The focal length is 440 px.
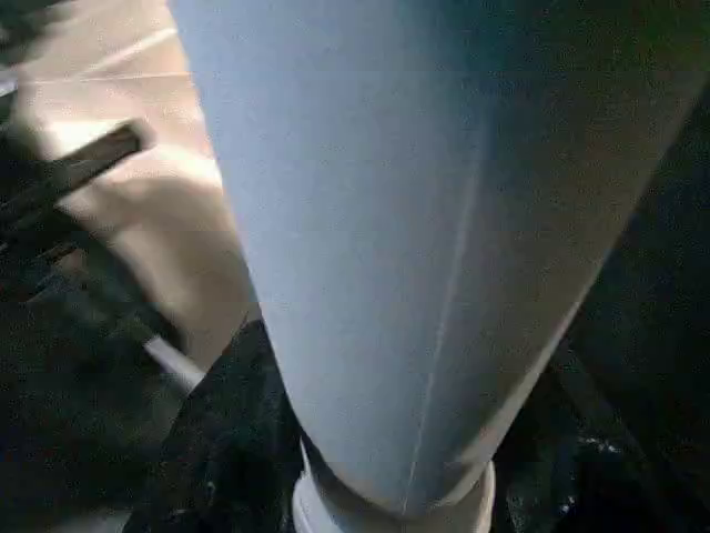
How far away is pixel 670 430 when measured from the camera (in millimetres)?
174

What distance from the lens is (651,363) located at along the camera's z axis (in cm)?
19.0

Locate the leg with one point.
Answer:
[421, 222]

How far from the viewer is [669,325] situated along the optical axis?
7.83 inches

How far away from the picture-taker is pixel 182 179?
25.9cm
